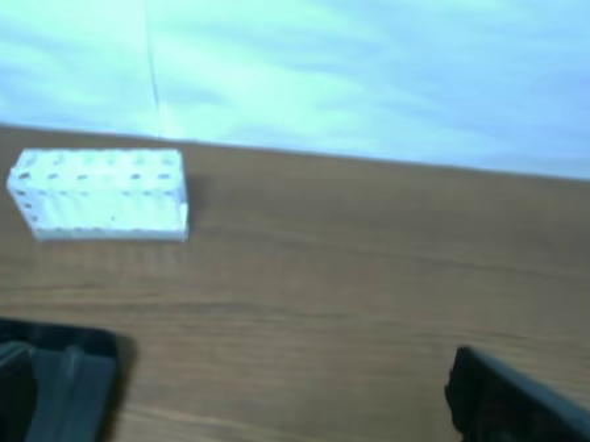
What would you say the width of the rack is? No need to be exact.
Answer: 105mm.
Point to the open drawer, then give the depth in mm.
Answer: No open drawer in view.
